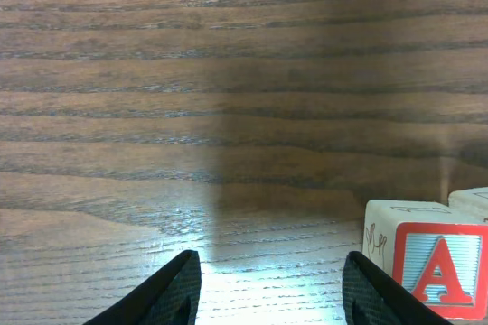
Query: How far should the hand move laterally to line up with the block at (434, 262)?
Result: 0.051 m to the right
